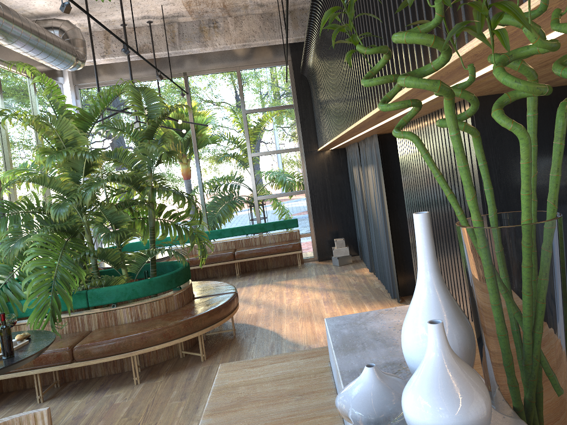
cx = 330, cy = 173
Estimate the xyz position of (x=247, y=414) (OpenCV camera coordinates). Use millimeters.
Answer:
(-234, 689, 1400)

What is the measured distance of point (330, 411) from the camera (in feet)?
4.44

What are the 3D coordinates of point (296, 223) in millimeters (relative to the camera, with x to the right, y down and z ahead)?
(-625, 926, 9088)

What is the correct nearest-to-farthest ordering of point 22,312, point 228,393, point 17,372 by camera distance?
point 228,393
point 17,372
point 22,312

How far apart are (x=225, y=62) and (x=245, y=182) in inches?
88.9

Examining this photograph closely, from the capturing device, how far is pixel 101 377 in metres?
4.72

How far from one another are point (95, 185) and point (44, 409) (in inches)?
147

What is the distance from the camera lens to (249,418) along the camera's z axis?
1.38 meters

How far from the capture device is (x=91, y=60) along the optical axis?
8.10 m

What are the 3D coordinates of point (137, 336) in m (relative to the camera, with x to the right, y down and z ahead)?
(-1.72, 1.45, 4.38)

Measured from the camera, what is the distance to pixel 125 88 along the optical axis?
5492 mm

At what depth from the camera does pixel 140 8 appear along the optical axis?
7344 mm

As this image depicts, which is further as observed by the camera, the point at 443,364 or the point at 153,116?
the point at 153,116

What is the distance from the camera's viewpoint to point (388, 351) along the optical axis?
1339 mm

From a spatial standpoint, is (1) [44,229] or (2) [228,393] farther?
(1) [44,229]

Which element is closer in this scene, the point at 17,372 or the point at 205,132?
the point at 17,372

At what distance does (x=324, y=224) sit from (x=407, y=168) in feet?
14.8

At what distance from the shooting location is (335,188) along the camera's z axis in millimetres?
9112

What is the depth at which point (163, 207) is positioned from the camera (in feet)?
19.0

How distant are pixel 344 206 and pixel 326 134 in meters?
2.32

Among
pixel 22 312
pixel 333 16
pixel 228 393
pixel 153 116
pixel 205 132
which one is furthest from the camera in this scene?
pixel 205 132

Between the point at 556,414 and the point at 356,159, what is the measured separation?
22.0 feet

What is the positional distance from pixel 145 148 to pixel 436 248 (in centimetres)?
338
